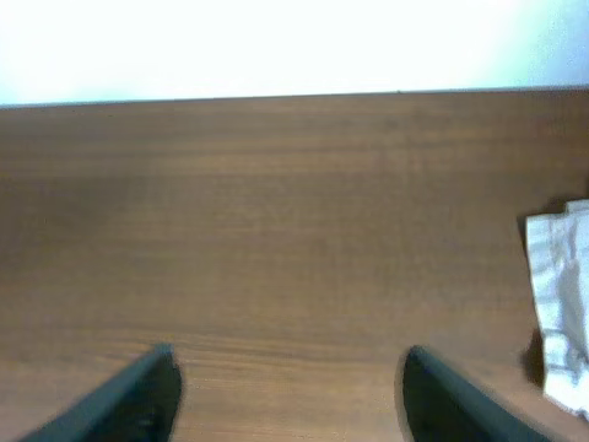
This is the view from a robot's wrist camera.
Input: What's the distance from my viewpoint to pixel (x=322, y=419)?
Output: Roughly 45.1 centimeters.
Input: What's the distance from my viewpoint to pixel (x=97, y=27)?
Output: Roughly 54.1 centimeters.
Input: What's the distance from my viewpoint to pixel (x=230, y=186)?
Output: Roughly 58.7 centimeters.
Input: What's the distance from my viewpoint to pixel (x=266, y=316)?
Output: Roughly 50.4 centimeters.
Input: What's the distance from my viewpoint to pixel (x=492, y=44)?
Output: Roughly 55.5 centimeters.
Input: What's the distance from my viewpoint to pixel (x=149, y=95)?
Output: Roughly 66.1 centimeters.
